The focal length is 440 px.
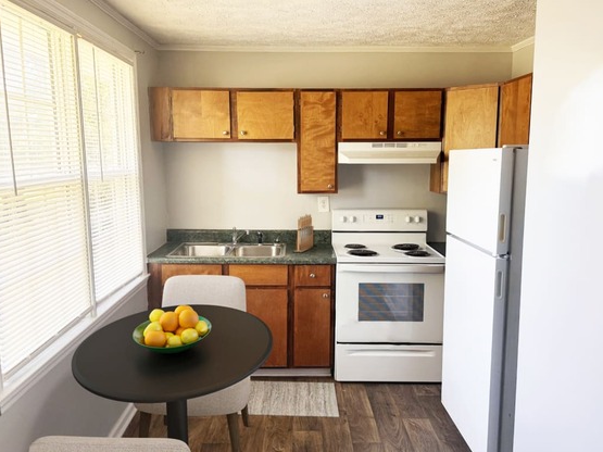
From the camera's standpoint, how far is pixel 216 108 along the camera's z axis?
320cm

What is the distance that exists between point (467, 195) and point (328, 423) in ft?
5.18

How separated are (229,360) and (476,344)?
128 centimetres

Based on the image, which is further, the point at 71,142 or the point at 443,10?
the point at 443,10

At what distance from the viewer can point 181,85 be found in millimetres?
3468

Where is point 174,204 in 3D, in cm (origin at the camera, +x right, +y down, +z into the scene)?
(-105, -18, 363)

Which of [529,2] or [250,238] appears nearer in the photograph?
[529,2]

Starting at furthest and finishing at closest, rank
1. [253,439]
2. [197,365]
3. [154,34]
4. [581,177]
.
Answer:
[154,34] > [253,439] > [197,365] > [581,177]

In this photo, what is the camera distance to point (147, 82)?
322 cm

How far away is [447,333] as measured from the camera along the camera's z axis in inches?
102

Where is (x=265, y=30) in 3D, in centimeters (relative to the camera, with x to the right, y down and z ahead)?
(-24, -133, 298)

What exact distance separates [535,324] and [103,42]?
2.53m

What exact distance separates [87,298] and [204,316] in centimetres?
68

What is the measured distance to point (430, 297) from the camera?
3.01 metres

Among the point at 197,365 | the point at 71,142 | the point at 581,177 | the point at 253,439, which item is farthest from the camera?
the point at 253,439

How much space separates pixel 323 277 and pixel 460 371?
1098 millimetres

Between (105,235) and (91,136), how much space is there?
55 cm

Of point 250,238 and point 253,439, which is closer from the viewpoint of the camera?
point 253,439

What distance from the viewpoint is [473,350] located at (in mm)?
2209

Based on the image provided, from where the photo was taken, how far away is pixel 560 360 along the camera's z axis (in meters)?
1.40

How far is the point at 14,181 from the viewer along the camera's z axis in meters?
1.65

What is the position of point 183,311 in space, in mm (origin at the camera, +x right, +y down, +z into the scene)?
(-460, 331, 1701)

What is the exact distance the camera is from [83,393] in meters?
2.13
